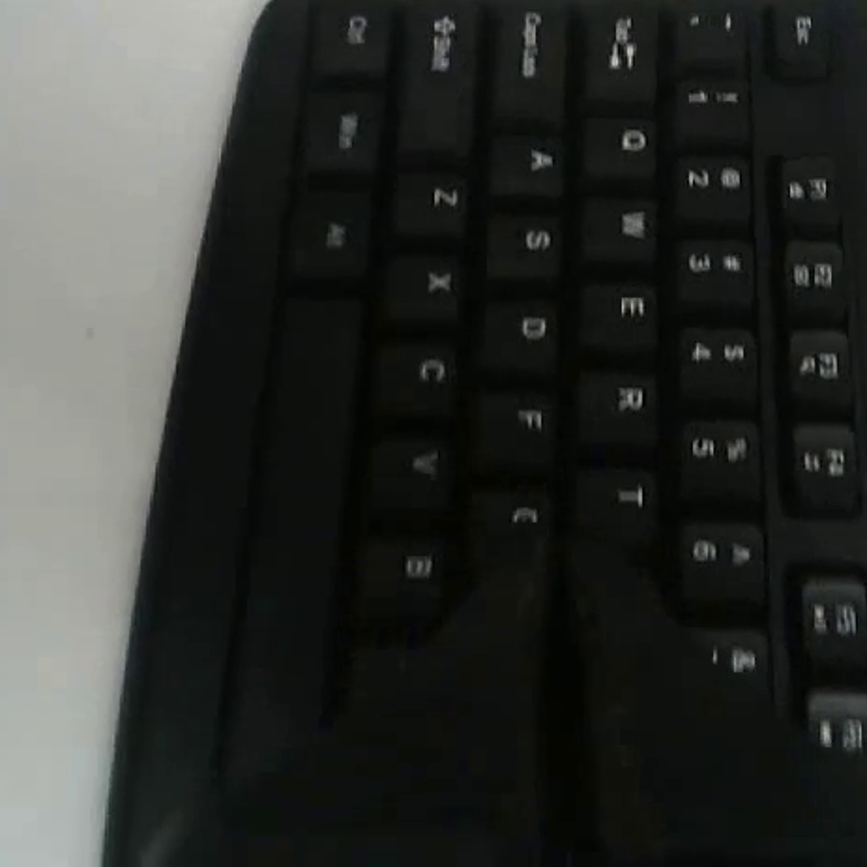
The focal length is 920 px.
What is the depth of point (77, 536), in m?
0.185
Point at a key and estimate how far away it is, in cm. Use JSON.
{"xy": [532, 34], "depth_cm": 19.6}
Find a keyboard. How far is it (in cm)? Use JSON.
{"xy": [553, 266], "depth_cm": 18.0}
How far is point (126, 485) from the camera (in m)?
0.188
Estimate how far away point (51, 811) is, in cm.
17.1
